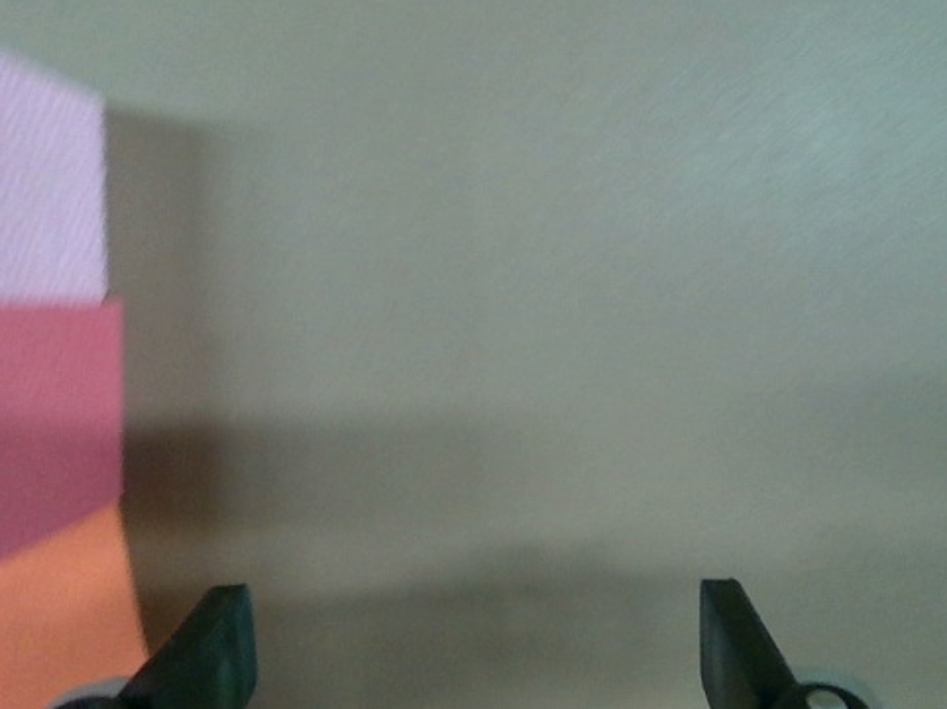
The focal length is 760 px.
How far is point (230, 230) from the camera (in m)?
0.225
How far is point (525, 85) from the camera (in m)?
0.223
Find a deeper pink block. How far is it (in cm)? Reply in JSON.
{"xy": [6, 391], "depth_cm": 17.6}
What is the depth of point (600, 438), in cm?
22.6
